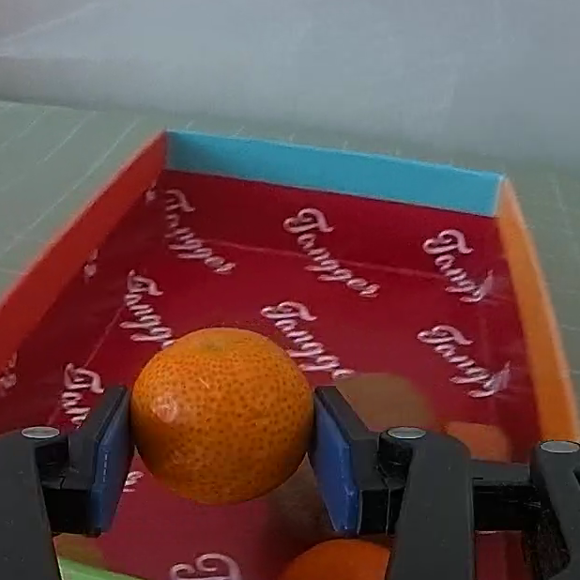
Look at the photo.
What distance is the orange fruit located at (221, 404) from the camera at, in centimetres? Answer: Roughly 11.9 cm.
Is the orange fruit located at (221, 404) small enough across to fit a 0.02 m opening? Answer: No
